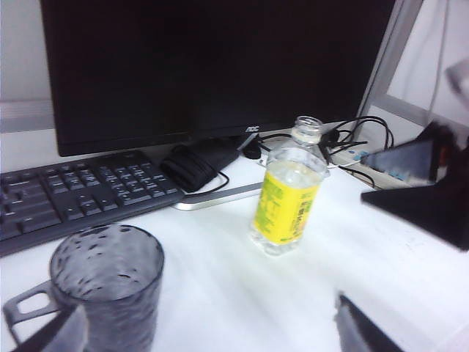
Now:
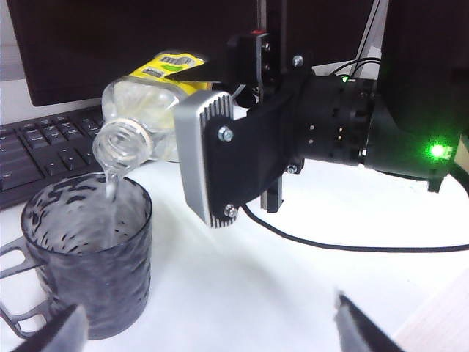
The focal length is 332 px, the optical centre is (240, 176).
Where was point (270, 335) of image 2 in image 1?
out of view
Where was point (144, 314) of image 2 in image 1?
out of view
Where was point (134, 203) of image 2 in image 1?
[147, 253]
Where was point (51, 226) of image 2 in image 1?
[72, 270]
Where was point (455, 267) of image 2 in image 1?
[448, 326]
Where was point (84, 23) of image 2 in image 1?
[113, 87]
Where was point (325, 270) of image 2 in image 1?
[322, 325]
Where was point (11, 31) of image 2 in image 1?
[44, 88]
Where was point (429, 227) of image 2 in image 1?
[424, 285]
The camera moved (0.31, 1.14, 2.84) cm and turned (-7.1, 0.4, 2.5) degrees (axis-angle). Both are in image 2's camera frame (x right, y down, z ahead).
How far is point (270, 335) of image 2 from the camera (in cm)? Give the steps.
In image 1: out of view, so can't triangulate
Estimated depth ≈ 26.0 cm
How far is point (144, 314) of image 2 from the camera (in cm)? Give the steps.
In image 1: out of view, so can't triangulate
Estimated depth ≈ 25.9 cm
